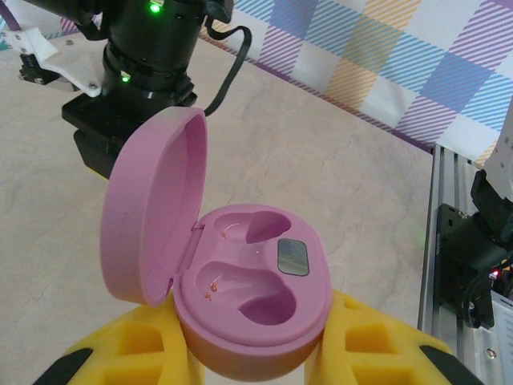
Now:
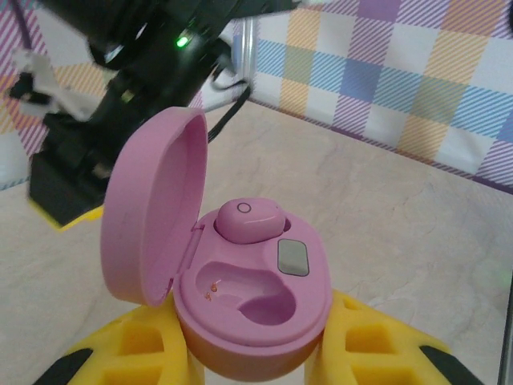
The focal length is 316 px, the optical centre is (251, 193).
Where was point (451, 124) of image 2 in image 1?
[381, 74]
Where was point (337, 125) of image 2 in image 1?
[264, 61]
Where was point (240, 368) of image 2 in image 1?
on the gripper
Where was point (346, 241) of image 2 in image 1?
[276, 202]
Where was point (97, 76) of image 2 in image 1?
out of view
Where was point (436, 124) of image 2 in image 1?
[366, 72]
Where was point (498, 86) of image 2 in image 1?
[430, 37]
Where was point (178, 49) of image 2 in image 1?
moved
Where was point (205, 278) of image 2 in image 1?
moved
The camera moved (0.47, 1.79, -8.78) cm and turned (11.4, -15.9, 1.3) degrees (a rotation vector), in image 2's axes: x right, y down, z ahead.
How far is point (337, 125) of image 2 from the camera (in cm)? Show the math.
Match in image 1: (264, 61)
Lens distortion: small
Without the rotation = (264, 61) rotated by (-11.4, 15.9, -1.3) degrees = (349, 125)
Shift in x = 349 - 337 = 12 px
Pixels from centre = 349 - 251 = 98 px
Depth = (focal length · move right - pixels from centre · move ahead) / shift = (316 · 0.47 - 98 · (-8.78)) / 12 = (148.52 - (-860.44)) / 12 = 1008.96 / 12 = 84.1 cm
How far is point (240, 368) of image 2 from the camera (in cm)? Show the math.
Match in image 1: it moves with the camera, so can't triangulate
Estimated depth ≈ 6.5 cm
